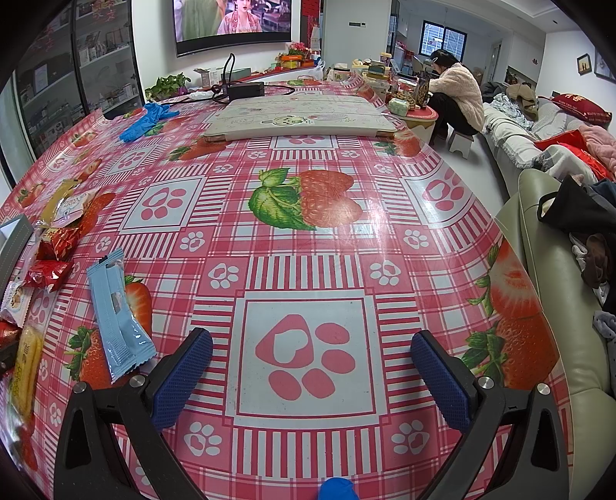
Behind the spot at pixel (x=174, y=406), at a greater camera distance, sits the spot at pixel (x=423, y=361), by 1 in.
The estimated depth of the pale blue packet located at (x=116, y=312) from the camera is 4 in.
The range from the camera to the spot at pixel (x=370, y=313) is 5 in.
